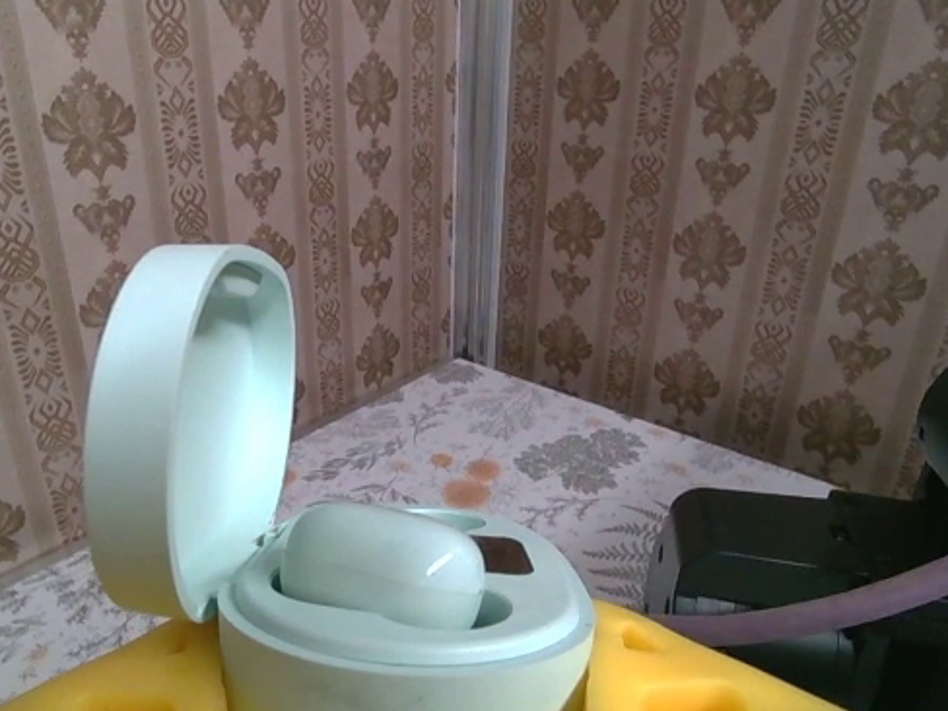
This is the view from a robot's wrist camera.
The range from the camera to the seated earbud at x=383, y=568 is 7.1 cm.
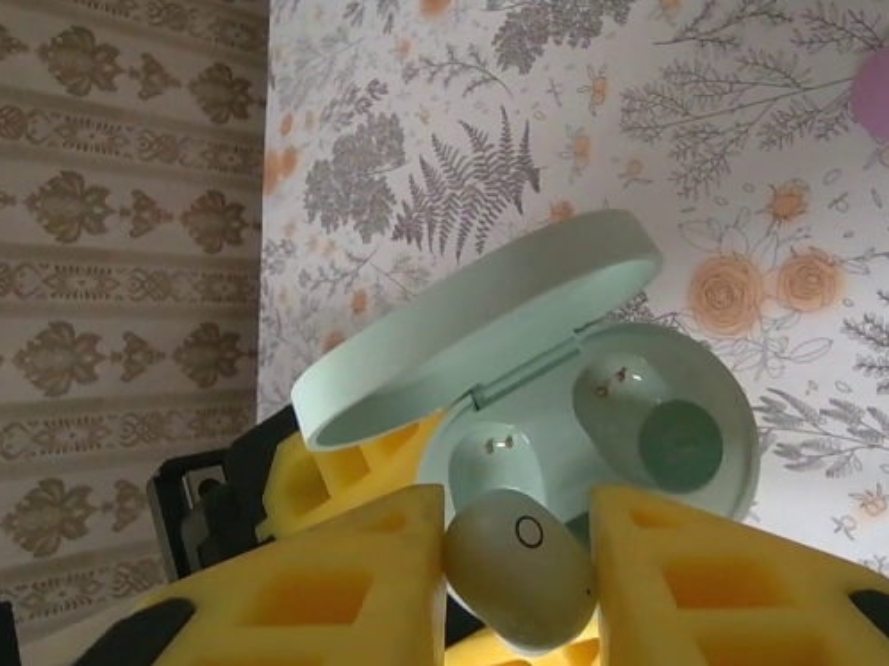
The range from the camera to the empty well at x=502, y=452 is 11.6 cm.
